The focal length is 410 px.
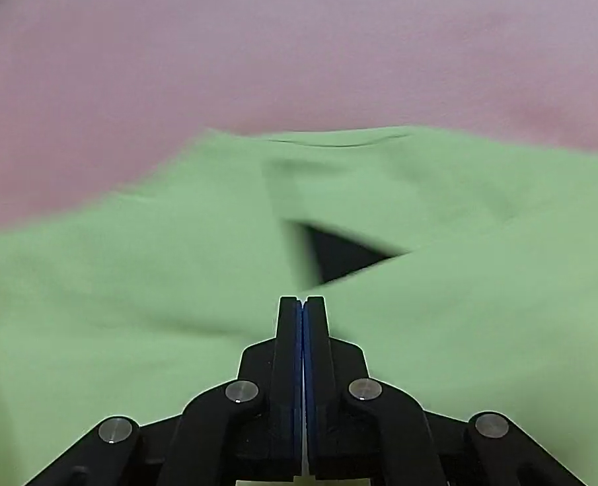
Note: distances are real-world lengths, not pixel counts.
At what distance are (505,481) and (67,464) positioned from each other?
74 mm

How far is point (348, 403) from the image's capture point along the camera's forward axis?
0.249ft

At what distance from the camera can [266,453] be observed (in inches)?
2.65

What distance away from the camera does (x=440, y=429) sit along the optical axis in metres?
0.071

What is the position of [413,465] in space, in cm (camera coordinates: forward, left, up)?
(5.8, -1.9, -3.7)

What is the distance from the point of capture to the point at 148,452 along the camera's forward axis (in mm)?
64

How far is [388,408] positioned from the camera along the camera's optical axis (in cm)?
7.3

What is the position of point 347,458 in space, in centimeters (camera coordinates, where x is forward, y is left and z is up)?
(6.6, -0.9, -4.0)

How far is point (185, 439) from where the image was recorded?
0.064m

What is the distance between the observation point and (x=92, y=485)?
51mm

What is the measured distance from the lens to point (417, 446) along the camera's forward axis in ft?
0.203
